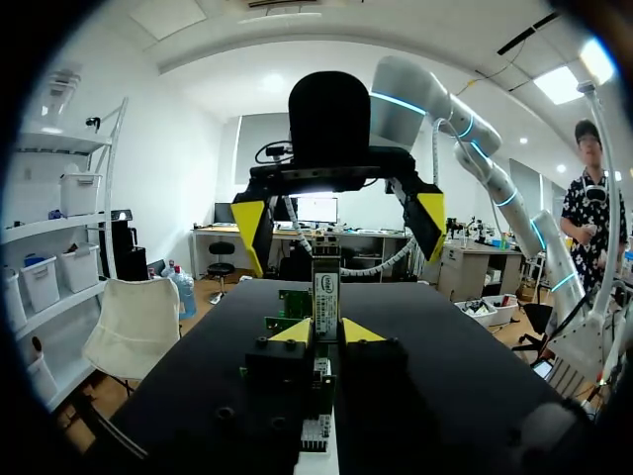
1. In this picture, how far from the camera is the optical module at x=325, y=291?
About 0.11 metres.
2. Is pixel x=153, y=172 or pixel x=221, y=182 the nearer one?
Pixel x=153, y=172.
3. depth of pixel x=427, y=387
About 0.24 metres.
4. Looking at this photo, is pixel x=214, y=240 or pixel x=499, y=271 farther from where the picture was taken?
Pixel x=214, y=240.
